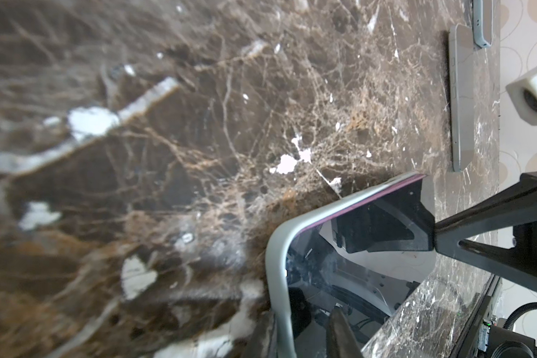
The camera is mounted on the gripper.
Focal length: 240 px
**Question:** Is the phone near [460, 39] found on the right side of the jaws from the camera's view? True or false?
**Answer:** True

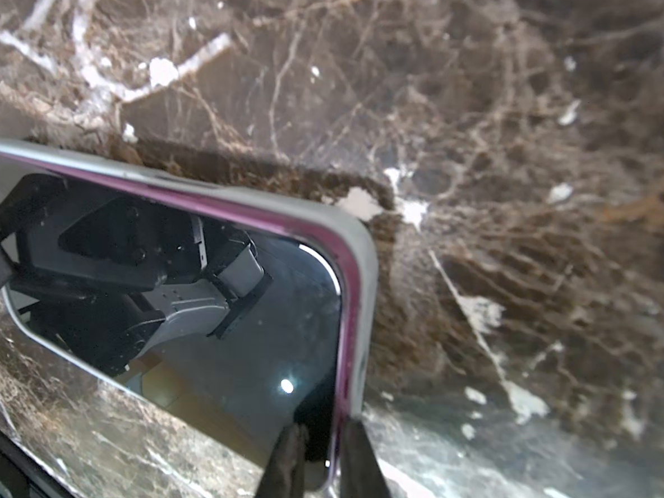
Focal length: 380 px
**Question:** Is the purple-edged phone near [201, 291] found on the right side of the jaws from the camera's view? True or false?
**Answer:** False

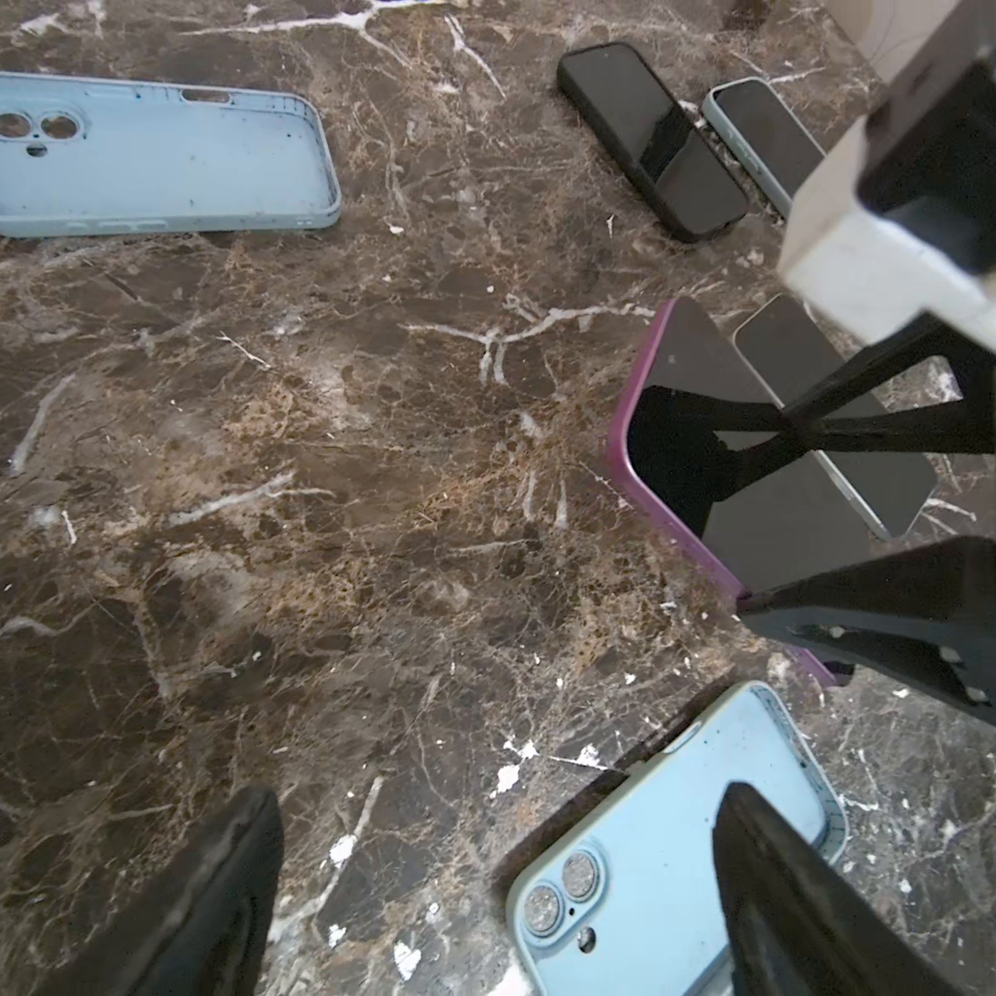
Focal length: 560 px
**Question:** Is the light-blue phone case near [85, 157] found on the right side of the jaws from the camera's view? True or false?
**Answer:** False

